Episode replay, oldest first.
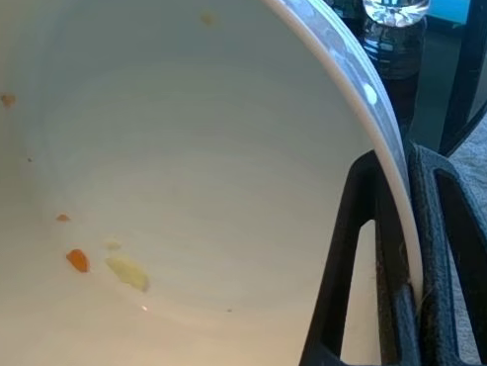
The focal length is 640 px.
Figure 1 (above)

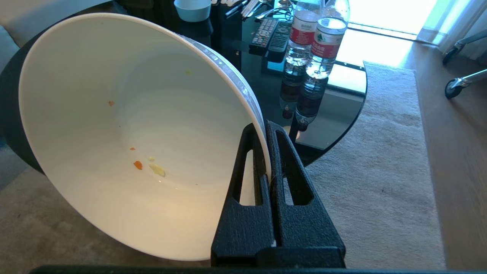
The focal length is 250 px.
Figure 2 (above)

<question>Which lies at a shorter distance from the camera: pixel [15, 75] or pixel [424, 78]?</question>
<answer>pixel [15, 75]</answer>
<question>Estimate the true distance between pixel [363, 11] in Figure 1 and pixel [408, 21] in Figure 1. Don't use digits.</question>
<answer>fifty-five millimetres</answer>
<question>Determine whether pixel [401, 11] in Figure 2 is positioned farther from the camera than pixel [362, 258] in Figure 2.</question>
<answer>yep</answer>
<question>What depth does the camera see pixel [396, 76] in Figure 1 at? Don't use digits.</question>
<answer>five hundred sixty millimetres</answer>
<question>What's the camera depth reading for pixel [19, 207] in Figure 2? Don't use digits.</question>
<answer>eight hundred four millimetres</answer>
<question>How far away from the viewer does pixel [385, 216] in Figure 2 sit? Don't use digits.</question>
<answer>eight hundred twenty-five millimetres</answer>
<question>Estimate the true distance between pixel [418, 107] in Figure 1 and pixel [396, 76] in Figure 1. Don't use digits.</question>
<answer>forty-four millimetres</answer>
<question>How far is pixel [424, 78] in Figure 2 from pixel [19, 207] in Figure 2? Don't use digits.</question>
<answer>one thousand eight hundred ninety-four millimetres</answer>
